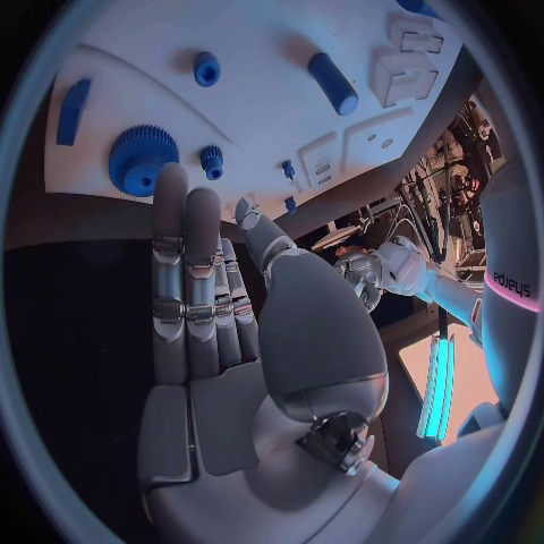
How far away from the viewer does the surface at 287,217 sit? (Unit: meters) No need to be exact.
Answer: 0.38 meters.
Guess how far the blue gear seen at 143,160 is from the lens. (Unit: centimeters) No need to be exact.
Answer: 7 centimeters.
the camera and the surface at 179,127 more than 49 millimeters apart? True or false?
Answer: True.
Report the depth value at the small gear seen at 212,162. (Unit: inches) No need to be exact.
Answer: 4 inches.
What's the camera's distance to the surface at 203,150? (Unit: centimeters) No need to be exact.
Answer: 11 centimeters.
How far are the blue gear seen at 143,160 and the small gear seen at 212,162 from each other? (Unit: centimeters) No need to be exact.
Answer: 6 centimeters.
